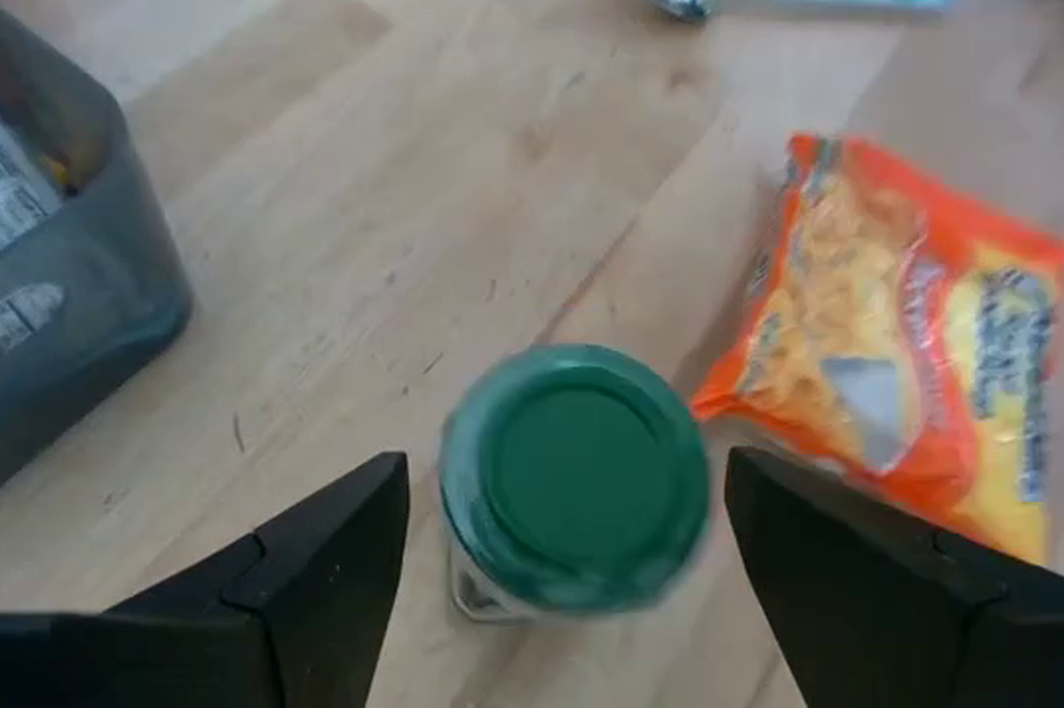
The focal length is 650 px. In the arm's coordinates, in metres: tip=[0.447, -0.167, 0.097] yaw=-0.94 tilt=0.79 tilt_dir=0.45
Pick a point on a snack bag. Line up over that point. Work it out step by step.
Snack bag: pixel (884, 367)
Where the gripper would land: (562, 469)
Gap right in the picture ≈ 0.117 m
Gap up in the picture ≈ 0.050 m
Picture right, in the arm's axes = (cos(yaw), sin(yaw)) = (cos(-0.94), sin(-0.94)) = (0.590, -0.808)
Picture up, in the arm's axes = (-sin(yaw), cos(yaw)) = (0.808, 0.590)
Move = gap right · picture right + gap up · picture up = 0.117 · (0.590, -0.808) + 0.050 · (0.808, 0.590) = (0.109, -0.065) m
New position = tip + move = (0.447, -0.167) + (0.109, -0.065) = (0.556, -0.232) m
Length of the move = √(0.109² + (-0.065)²) = 0.127 m
Already lined up (within 0.02 m)? 0.127 ≥ 0.02, so no
